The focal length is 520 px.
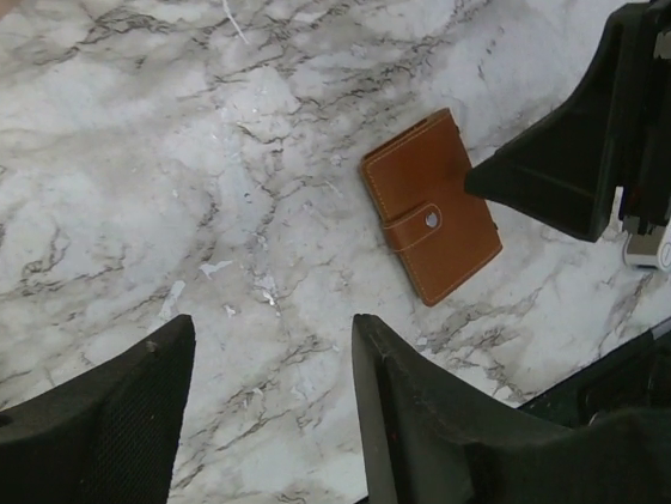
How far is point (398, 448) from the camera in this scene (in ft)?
0.274

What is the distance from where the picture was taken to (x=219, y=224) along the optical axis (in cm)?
27.9

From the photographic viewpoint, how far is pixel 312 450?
316mm

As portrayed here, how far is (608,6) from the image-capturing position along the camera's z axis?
43.0 cm

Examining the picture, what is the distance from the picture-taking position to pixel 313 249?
309 mm

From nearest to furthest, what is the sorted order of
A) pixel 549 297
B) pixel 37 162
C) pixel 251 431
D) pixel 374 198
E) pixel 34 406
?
pixel 34 406, pixel 37 162, pixel 251 431, pixel 374 198, pixel 549 297

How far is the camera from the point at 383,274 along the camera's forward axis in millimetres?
335

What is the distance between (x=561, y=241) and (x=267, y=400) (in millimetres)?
264

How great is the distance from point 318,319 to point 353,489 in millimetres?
116

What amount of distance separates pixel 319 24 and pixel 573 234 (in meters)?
0.181

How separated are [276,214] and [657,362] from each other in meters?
0.378

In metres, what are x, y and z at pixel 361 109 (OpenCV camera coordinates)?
(0.015, -0.087, 0.320)

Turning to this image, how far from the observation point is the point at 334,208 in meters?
0.314

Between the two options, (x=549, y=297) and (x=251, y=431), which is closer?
(x=251, y=431)

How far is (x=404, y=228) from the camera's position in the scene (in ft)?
1.055

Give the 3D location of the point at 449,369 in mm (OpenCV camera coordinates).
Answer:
(79, 82, 367)

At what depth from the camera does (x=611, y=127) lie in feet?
0.734

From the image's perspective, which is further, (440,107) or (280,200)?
(440,107)

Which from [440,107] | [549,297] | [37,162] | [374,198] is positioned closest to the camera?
[37,162]

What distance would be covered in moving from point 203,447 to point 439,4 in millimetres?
312

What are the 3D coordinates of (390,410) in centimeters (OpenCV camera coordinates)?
(0.9, 2.7, 9.0)

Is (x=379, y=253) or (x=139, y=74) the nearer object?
(x=139, y=74)

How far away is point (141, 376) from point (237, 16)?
0.783 feet
